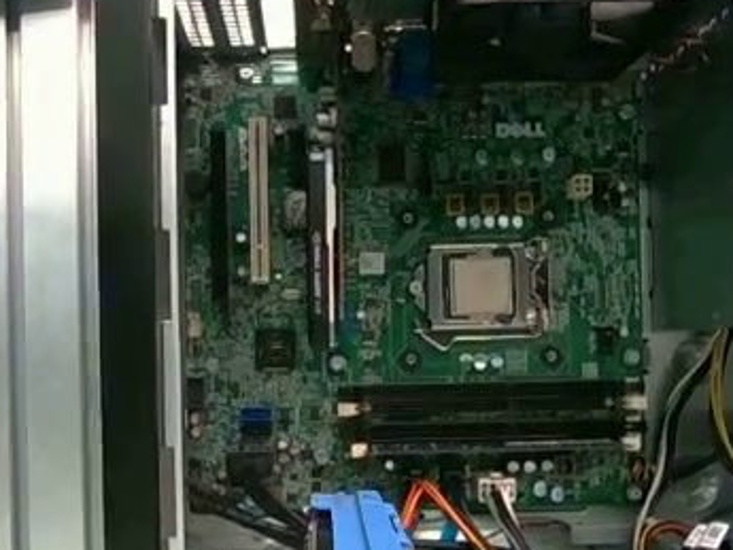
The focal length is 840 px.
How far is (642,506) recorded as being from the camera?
43.9 centimetres

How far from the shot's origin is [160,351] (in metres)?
0.286

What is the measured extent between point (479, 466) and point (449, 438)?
21mm

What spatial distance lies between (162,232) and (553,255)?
0.778 ft

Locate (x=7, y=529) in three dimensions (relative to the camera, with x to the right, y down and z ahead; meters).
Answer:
(-0.198, 0.140, 0.442)

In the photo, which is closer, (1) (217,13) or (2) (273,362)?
(1) (217,13)

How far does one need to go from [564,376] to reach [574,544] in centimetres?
9.2

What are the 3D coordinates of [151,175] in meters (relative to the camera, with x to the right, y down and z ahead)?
(-0.074, -0.034, 0.291)

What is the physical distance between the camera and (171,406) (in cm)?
28.8

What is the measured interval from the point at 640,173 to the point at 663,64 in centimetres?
5.7

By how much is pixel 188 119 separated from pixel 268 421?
0.165 m

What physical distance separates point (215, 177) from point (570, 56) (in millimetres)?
185

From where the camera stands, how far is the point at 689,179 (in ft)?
1.393

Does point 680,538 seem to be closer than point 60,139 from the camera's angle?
Yes

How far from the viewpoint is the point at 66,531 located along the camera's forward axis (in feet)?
1.453

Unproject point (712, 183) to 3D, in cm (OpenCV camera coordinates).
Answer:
(15.9, -4.1, 39.9)

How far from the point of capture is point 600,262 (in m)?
0.459

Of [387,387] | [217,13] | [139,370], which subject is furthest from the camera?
[387,387]

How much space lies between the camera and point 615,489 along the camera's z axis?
44.9cm

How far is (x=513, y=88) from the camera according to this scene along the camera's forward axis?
0.468 m

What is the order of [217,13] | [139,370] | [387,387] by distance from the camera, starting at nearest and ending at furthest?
[139,370] → [217,13] → [387,387]

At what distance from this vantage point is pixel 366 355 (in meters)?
0.444

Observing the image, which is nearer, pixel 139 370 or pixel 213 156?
pixel 139 370
